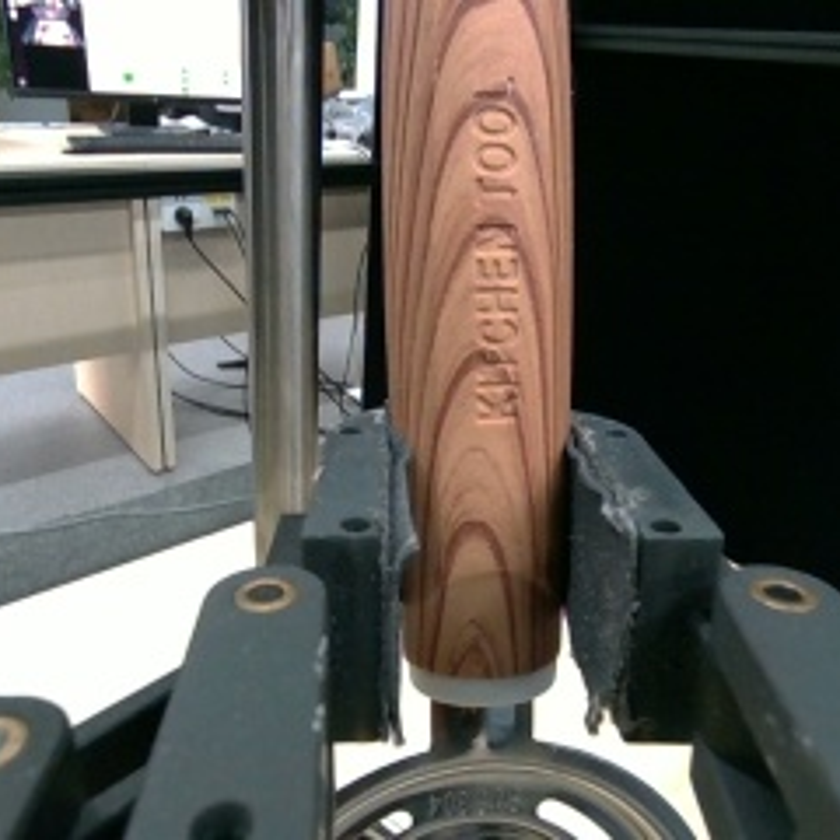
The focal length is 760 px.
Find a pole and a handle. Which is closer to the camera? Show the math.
Pole: pixel (281, 264), depth ≈ 19.9 cm
Handle: pixel (481, 330), depth ≈ 9.5 cm
Comparison: 9.5 < 19.9
Closer to the camera: handle
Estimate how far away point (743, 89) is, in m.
1.127
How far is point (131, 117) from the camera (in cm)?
206.7
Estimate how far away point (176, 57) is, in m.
2.056
